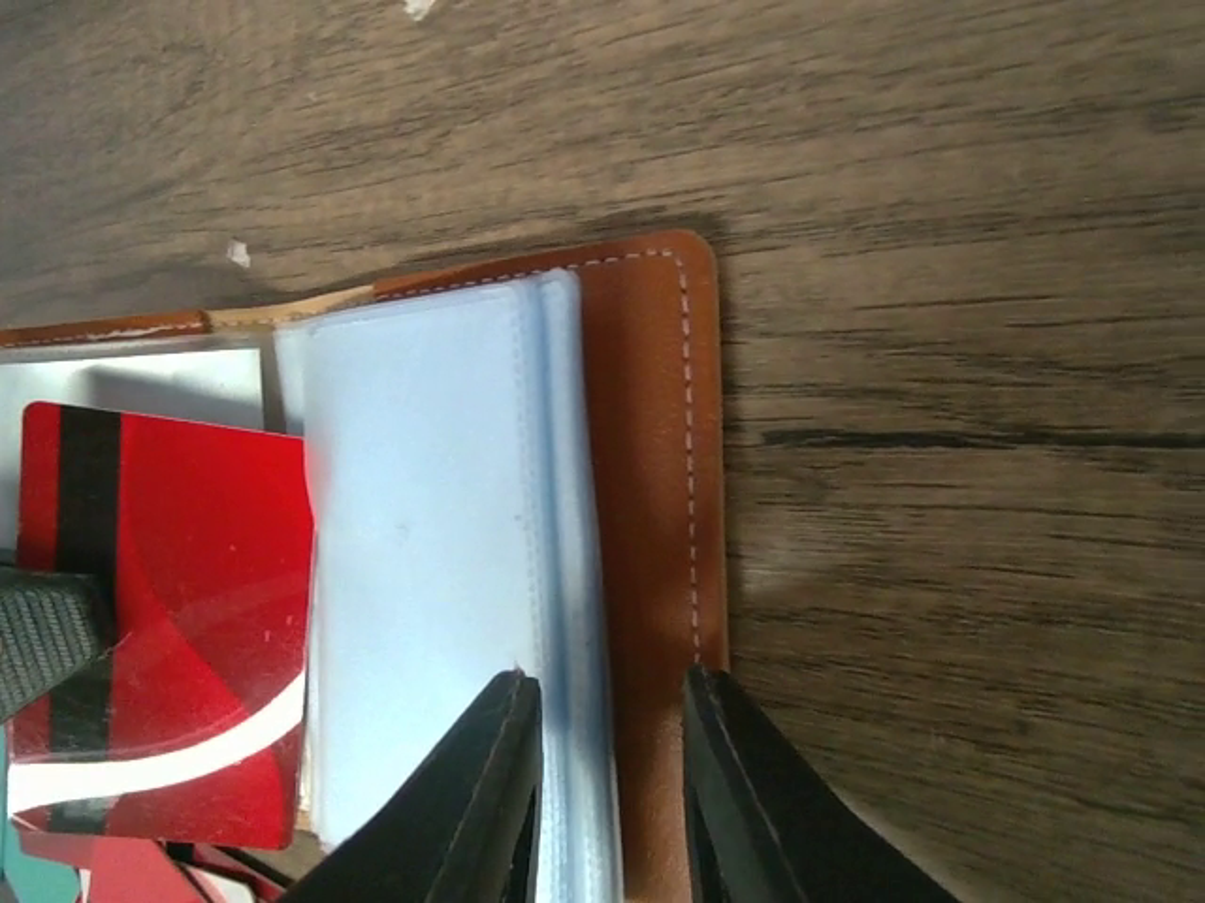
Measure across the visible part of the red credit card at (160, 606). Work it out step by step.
Physical size ≈ 8.1 cm
Edges: (148, 835), (171, 420)
Apparent size = √((171 − 148)² + (835 − 420)²) = 416 px
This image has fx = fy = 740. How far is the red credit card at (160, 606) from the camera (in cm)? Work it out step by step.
Depth = focal length × physical size ÷ apparent size = 740 × 8.1 ÷ 416 = 14.4 cm
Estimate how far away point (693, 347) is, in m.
0.096
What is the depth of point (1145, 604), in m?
0.075
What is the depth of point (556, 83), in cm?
10.7
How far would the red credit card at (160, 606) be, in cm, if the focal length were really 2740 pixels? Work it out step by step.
Depth = focal length × physical size ÷ apparent size = 2740 × 8.1 ÷ 416 = 53.4 cm
